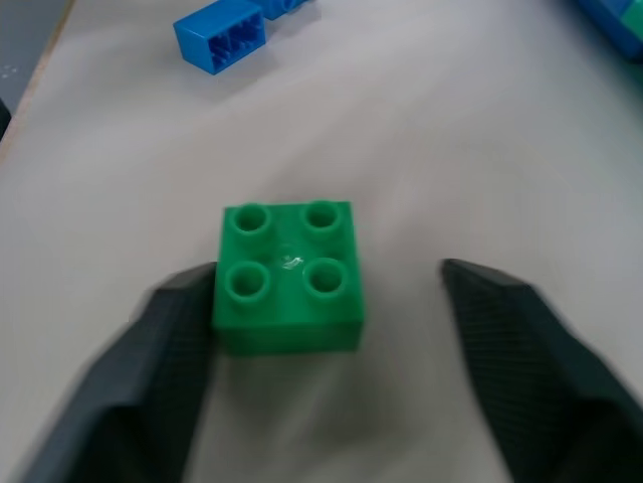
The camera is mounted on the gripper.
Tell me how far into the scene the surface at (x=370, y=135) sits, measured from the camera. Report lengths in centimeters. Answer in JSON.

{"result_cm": 14.3}

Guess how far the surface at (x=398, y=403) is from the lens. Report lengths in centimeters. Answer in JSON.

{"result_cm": 9.0}

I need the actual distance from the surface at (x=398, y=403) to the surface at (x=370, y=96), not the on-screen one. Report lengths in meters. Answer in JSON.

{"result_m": 0.115}

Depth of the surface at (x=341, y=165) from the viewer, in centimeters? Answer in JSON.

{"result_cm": 13.5}

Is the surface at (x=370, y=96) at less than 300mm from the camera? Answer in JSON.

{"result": true}

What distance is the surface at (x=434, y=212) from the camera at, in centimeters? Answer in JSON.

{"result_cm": 12.0}

